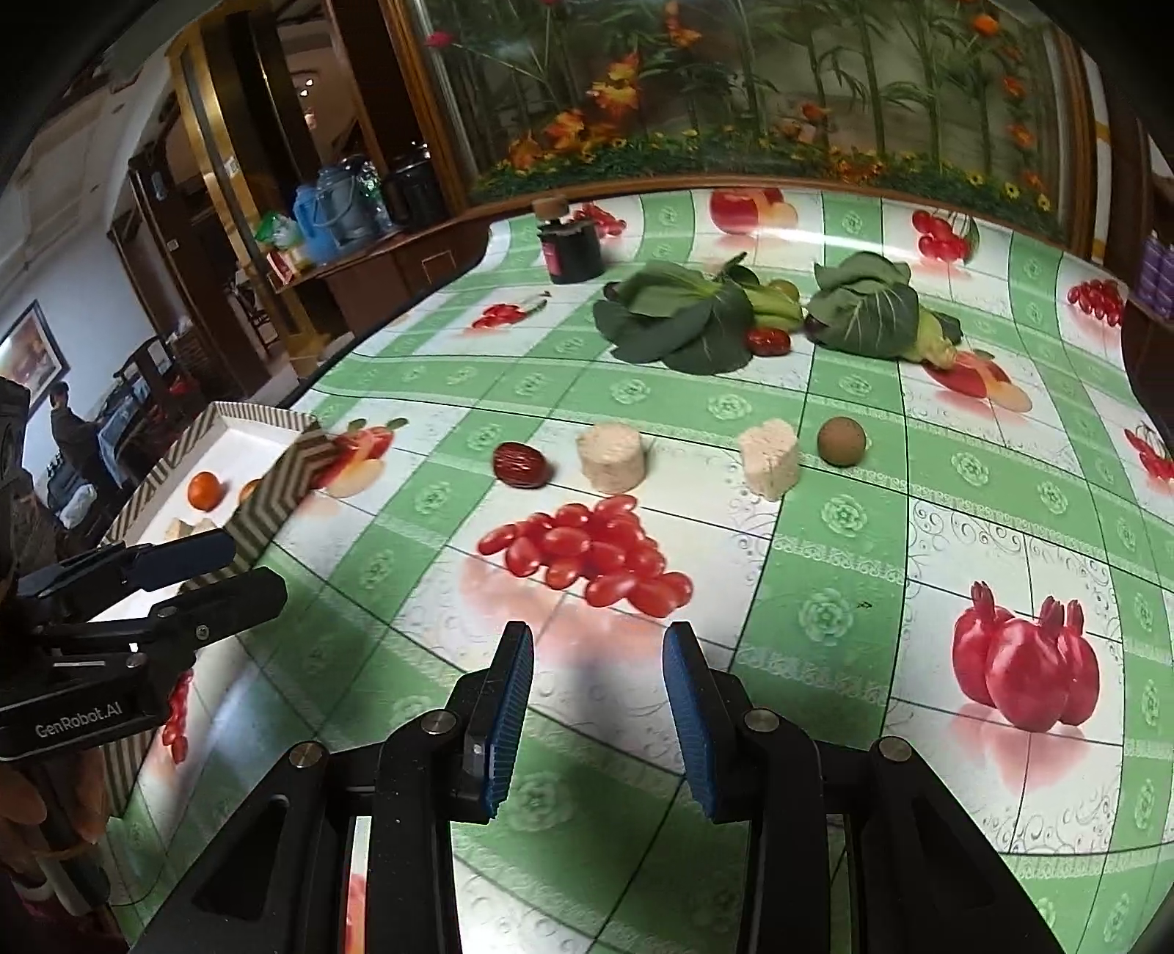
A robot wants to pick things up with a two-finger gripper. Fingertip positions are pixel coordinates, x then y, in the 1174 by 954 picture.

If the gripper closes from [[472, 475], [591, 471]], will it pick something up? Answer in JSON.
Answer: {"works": false, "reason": "blocked"}

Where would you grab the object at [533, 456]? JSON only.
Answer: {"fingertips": [[514, 438], [546, 515]]}

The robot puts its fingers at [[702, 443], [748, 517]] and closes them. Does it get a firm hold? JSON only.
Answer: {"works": false, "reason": "slips"}

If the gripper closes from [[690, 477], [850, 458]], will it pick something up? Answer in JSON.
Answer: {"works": false, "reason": "blocked"}

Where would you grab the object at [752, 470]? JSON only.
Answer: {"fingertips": [[719, 437], [814, 499]]}

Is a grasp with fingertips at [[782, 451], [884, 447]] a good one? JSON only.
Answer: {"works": false, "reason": "blocked"}

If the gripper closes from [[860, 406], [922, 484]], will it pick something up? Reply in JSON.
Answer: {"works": false, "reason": "misses"}

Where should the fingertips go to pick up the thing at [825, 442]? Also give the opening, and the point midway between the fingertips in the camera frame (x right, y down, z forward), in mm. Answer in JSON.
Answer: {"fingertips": [[821, 416], [857, 498]], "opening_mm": 57, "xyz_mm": [115, -32, 185]}

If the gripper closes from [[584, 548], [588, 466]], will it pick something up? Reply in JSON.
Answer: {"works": false, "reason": "finger_hits_object"}

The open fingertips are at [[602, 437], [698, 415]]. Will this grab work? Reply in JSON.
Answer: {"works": false, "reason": "slips"}

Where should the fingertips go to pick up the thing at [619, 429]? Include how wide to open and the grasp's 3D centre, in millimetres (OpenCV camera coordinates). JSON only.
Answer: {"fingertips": [[561, 478], [667, 454]], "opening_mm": 50, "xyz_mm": [11, -26, 209]}

